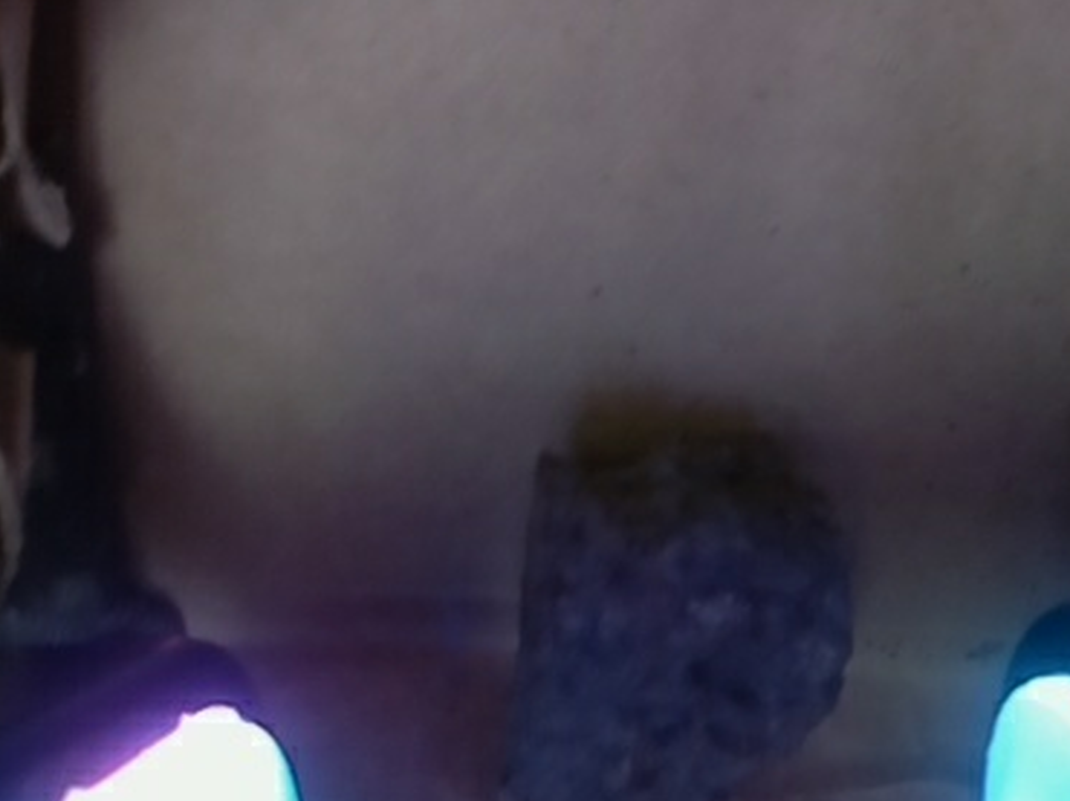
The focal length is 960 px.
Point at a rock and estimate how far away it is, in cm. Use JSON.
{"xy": [686, 568], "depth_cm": 7.9}
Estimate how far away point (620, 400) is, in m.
0.097
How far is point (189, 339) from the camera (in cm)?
9.6
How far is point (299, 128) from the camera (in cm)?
8.8
